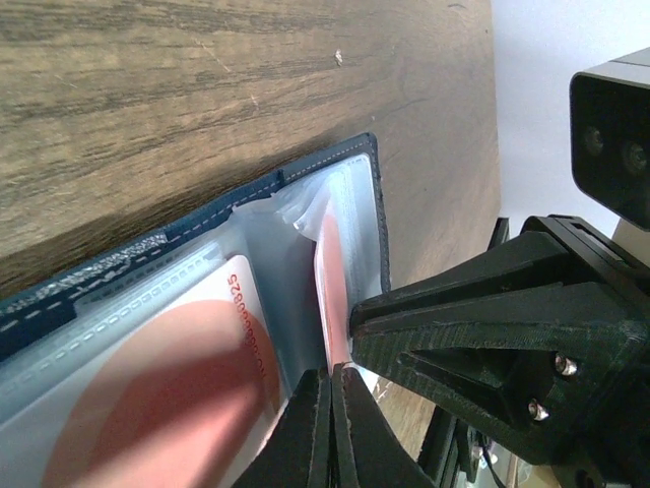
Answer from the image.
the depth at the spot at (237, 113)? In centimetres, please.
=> 10.2 cm
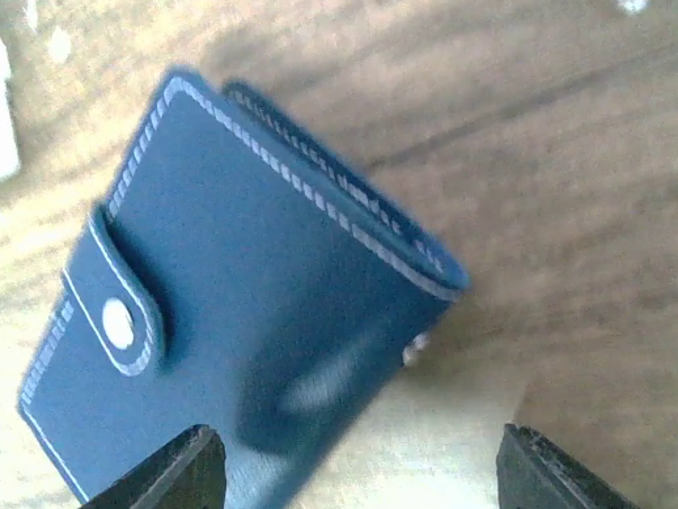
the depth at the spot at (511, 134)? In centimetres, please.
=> 9.4 cm
